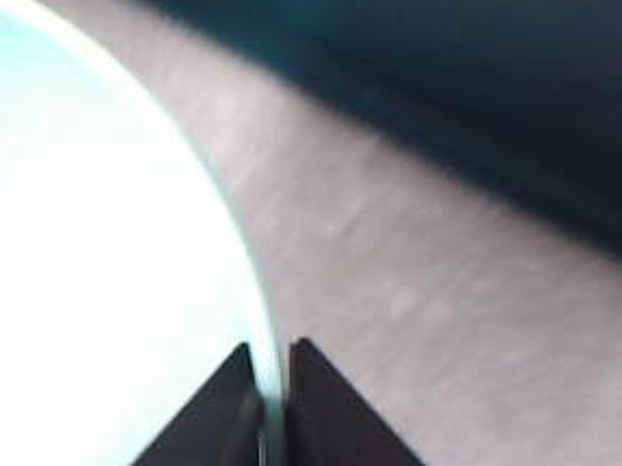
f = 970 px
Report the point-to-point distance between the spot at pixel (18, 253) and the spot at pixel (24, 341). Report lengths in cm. 1.6 cm
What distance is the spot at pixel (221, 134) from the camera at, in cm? 29.7 cm
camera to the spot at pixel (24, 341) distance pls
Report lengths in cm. 17.2 cm
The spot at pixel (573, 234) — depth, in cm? 27.5 cm
